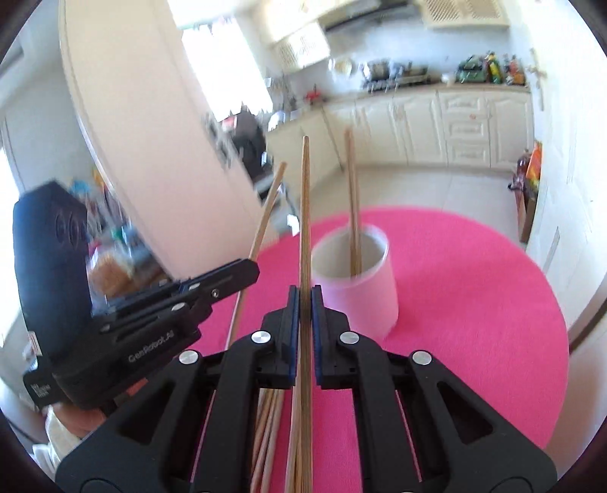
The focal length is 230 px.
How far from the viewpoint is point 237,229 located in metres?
0.557

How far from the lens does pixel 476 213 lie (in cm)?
125.5

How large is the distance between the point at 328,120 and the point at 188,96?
209.9 centimetres

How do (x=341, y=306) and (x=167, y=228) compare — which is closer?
(x=341, y=306)

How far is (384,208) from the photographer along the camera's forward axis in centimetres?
44.0

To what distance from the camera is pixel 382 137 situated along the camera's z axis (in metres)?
2.008

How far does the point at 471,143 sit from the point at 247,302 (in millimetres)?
2007

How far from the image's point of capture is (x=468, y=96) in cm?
121.5

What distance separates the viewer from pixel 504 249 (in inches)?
9.49

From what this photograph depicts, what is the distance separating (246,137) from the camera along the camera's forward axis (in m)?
0.887

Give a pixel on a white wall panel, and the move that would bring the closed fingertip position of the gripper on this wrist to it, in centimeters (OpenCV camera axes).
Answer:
[152,151], offset (-31.1, -20.4, 25.2)

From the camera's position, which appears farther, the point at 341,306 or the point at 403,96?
the point at 403,96

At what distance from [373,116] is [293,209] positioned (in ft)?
4.641

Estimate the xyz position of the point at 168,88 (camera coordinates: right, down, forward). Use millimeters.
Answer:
(-294, -316, 370)

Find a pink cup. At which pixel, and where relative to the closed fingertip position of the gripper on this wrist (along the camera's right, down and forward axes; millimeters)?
[360,299], offset (48, 20, 64)

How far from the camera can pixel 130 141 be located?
34.2cm

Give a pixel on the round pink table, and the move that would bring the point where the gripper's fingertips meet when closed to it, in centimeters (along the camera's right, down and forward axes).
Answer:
[474,303], offset (19.8, 4.5, 8.3)

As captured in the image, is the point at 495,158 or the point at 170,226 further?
the point at 495,158

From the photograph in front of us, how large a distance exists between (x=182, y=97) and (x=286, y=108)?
2484mm

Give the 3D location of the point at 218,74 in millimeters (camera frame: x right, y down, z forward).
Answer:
(-954, -1776, 2027)
